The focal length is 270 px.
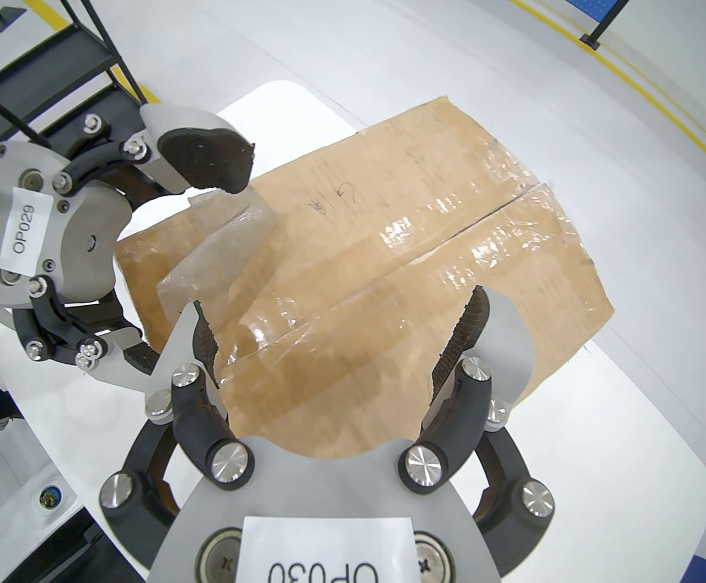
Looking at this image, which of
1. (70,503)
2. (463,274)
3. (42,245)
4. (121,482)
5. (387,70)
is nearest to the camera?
(121,482)

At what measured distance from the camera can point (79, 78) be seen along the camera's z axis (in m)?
0.75

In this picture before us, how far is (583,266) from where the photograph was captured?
0.19 metres

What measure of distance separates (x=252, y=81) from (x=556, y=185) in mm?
1520

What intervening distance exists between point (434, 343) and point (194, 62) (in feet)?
5.52

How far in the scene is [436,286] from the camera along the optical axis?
0.598 ft

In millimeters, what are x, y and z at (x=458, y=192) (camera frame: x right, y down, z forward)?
(95, -71, 209)

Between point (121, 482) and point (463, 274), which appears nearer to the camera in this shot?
point (121, 482)

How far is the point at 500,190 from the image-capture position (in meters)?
0.21

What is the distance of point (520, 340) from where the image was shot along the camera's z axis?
7.9 centimetres

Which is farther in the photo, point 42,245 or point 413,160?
point 413,160

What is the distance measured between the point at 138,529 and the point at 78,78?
1.24 metres

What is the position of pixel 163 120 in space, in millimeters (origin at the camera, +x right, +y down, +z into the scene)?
(-72, -65, 105)

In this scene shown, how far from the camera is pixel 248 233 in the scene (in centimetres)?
19.0

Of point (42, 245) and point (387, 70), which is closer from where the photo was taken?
point (42, 245)

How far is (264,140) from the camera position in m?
0.40

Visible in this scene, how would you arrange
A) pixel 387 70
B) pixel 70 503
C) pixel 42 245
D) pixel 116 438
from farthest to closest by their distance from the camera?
pixel 387 70 → pixel 70 503 → pixel 116 438 → pixel 42 245

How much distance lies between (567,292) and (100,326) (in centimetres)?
30.0

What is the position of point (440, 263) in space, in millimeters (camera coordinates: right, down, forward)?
(72, -12, 187)

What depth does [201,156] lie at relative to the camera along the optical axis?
11.8 cm

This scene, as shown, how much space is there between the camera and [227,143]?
0.12 meters

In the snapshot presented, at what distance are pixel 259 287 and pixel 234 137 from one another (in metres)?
0.09

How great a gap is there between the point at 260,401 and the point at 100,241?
0.391 ft
